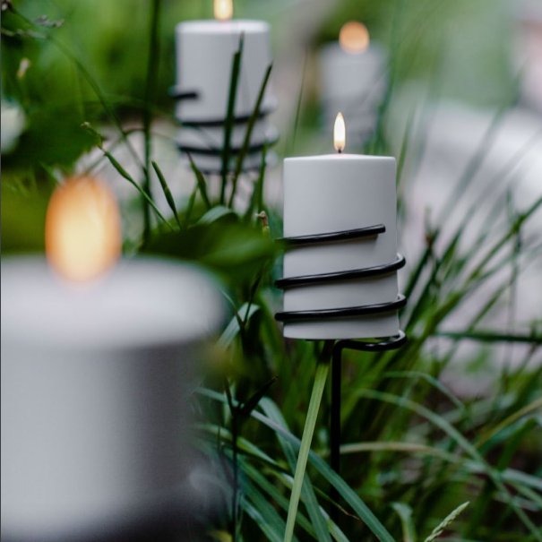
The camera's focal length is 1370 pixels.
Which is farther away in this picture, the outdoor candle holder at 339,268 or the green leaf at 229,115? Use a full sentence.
Depth comparison of the outdoor candle holder at 339,268 and the green leaf at 229,115: the farther is the green leaf.
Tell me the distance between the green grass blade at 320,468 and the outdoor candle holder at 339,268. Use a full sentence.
A string stretched from the green grass blade at 320,468 to the outdoor candle holder at 339,268 would measure 5.2 inches.
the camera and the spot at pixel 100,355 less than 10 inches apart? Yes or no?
no
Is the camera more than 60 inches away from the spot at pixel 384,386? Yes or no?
no
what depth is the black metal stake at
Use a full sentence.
The camera is separated from the black metal stake by 34.5 inches.
